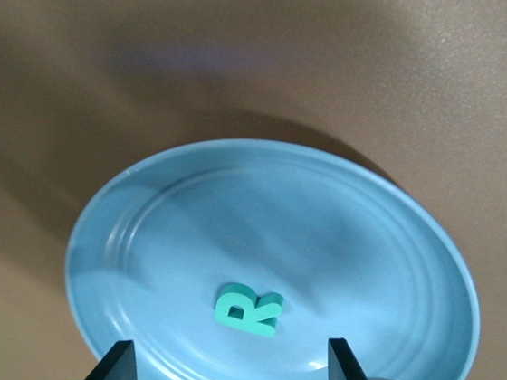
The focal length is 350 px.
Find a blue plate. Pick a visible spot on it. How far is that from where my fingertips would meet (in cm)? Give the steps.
Where the fingertips would meet: at (232, 346), depth ≈ 16.4 cm
Blue plate: at (145, 226), depth ≈ 17.0 cm
Ahead = object depth - fingertip depth = 17.0 - 16.4 = 0.6 cm
Right of the fingertips ≈ -4.3 cm
Down from the fingertips ≈ -5.6 cm
Distance = √(ahead² + right² + down²) = √(0.6² + (-4.3)² + (-5.6)²) = 7.1 cm
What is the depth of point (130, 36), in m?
0.14
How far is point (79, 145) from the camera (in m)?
0.16
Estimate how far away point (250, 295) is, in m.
0.18
